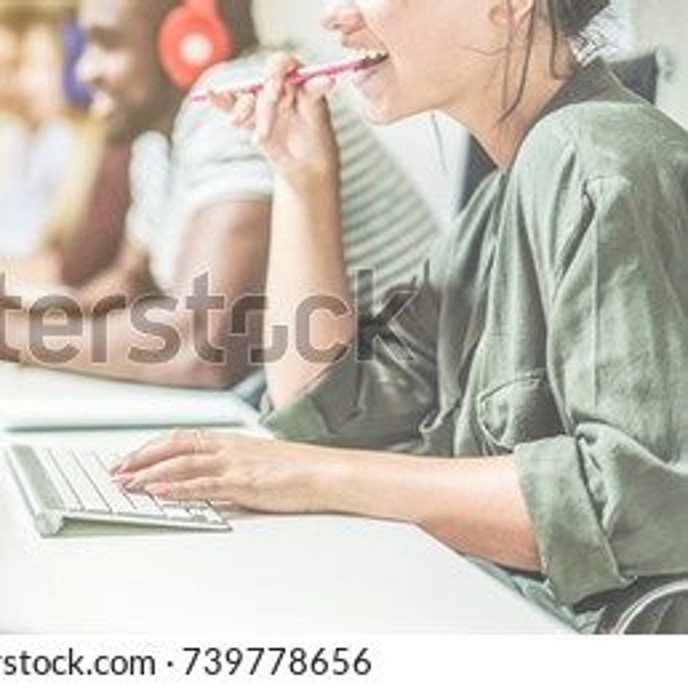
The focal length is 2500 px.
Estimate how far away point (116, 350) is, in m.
2.630
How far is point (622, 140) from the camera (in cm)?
191.2
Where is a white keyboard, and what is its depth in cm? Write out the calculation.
Position in the image: (94, 494)
Opposite edges: (9, 462), (228, 529)
Size in pixels = √((228 − 9)² + (529 − 462)²) = 229 px
True size ≈ 17.9 cm
Distance from the camera = focal length × true size ÷ size in pixels = 2500 × 17.9 ÷ 229 = 195.4 cm
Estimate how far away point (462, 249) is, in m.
2.202
